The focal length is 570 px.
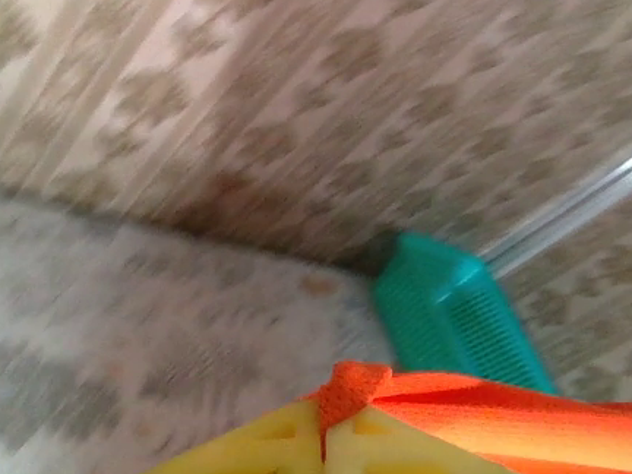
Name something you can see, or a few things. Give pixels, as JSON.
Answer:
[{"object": "t-shirt", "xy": [354, 388]}]

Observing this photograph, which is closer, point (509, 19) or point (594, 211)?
point (509, 19)

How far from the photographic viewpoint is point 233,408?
1.899 ft

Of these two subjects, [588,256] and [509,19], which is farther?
[588,256]

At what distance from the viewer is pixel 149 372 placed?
0.54 m

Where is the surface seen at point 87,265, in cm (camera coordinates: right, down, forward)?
(-22.4, 2.8, 55.6)

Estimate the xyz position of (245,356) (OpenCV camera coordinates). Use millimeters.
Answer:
(-78, 131, 633)

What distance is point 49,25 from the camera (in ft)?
1.41

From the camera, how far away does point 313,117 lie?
23.78 inches

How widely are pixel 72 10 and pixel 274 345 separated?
41.3 cm

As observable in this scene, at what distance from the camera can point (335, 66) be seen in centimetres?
55.4

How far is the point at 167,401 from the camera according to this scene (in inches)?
20.91

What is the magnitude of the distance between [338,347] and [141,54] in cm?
45.0

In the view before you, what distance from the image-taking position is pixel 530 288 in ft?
3.23

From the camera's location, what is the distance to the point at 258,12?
476 mm

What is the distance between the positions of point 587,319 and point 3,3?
2.900ft

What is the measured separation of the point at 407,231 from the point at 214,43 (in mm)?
471

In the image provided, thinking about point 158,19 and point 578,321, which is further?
point 578,321
